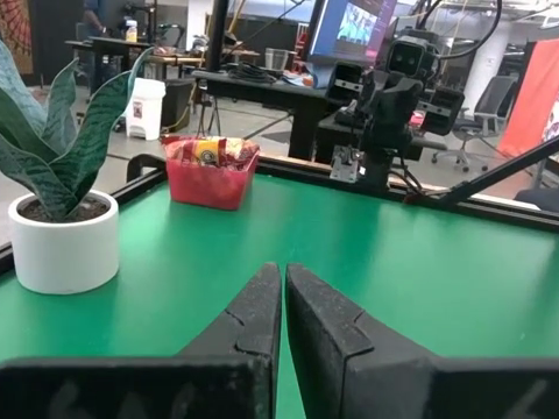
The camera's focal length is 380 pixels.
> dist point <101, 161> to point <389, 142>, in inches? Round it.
20
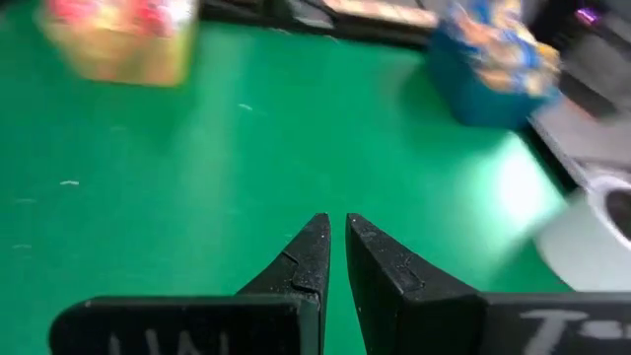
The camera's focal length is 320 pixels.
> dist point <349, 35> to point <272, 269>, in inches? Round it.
21
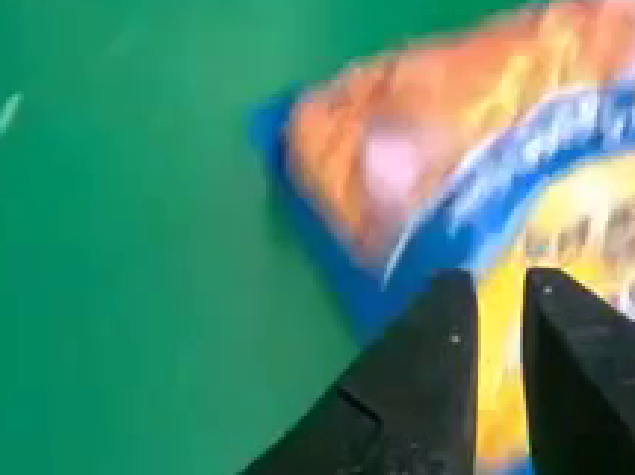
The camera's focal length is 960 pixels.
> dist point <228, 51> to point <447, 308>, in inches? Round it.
8
